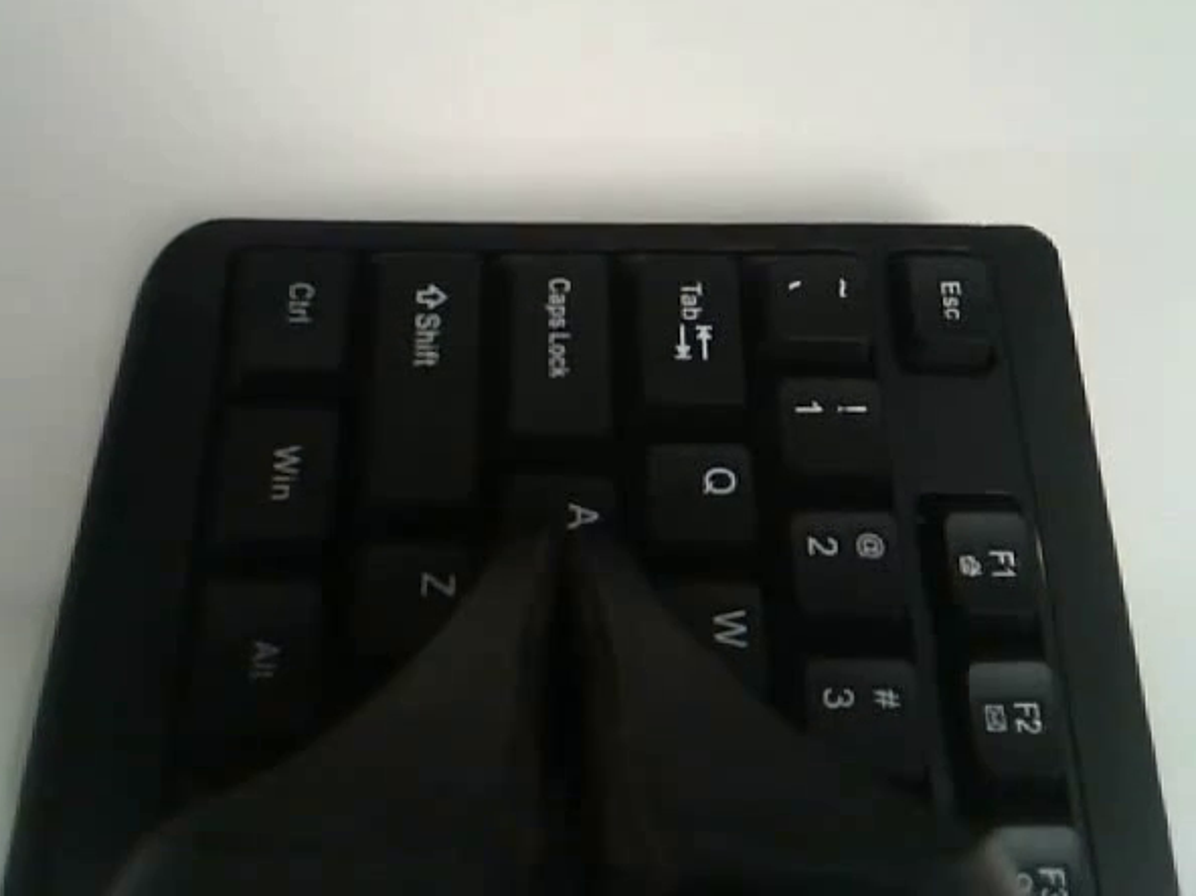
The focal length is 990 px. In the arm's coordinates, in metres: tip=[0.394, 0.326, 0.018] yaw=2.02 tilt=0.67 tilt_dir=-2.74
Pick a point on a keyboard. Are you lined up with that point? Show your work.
Keyboard: pixel (824, 421)
Where the gripper would land, going straight down: (548, 655)
Gap right in the image ≈ 0.036 m
Gap up in the image ≈ 0.030 m
Image right, in the arm's axes = (cos(yaw), sin(yaw)) = (cos(2.02), sin(2.02)) = (-0.434, 0.901)
Image up, in the arm's axes = (-sin(yaw), cos(yaw)) = (-0.901, -0.434)
Move = gap right × image right + gap up × image up = 0.036 × (-0.434, 0.901) + 0.030 × (-0.901, -0.434) = (-0.043, 0.019) m
Target = tip + move = (0.394, 0.326) + (-0.043, 0.019) = (0.351, 0.345) m
Length of the move = √((-0.043)² + 0.019²) = 0.047 m
Lined up (within 0.02 m)? 0.047 ≥ 0.02, so no
